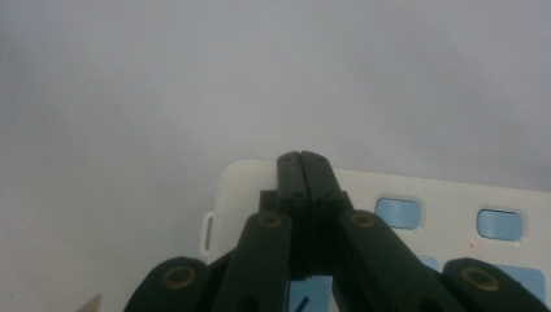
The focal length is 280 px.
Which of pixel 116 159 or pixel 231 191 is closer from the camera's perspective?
pixel 231 191

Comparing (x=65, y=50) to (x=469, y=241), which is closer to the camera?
(x=469, y=241)

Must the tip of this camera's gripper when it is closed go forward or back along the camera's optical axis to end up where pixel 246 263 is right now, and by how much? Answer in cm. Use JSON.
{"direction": "back", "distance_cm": 5.4}

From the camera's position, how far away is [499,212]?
11.6cm

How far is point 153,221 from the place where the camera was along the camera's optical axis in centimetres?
14.3

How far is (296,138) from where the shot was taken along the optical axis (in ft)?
0.49

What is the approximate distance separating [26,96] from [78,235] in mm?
80

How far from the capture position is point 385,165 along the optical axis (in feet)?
0.49

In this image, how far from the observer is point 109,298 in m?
0.14

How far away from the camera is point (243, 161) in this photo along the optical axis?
0.12m

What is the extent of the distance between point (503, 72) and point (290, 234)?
6.50 inches

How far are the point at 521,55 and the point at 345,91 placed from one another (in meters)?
0.10

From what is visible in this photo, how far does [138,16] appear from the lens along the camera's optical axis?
157mm

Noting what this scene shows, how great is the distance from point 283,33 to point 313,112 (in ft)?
0.16

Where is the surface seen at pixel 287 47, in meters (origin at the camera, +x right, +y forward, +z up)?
(0.007, 0.156, 0.060)

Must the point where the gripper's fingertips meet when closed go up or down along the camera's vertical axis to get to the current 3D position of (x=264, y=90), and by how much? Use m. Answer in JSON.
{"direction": "up", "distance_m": 0.042}

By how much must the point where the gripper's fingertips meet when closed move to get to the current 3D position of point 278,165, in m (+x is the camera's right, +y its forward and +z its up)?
(-0.007, 0.000, 0.003)

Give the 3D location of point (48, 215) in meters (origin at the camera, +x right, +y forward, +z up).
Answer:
(-0.115, 0.142, -0.030)

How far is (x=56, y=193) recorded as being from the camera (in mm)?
144

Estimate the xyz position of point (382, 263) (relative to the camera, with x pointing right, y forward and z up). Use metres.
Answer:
(0.022, 0.057, -0.022)

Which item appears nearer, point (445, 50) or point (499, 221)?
point (499, 221)

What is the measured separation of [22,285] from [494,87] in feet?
0.87

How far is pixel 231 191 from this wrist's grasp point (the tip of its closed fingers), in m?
0.03

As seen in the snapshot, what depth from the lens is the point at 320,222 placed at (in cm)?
8.0

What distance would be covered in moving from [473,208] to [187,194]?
0.13 metres
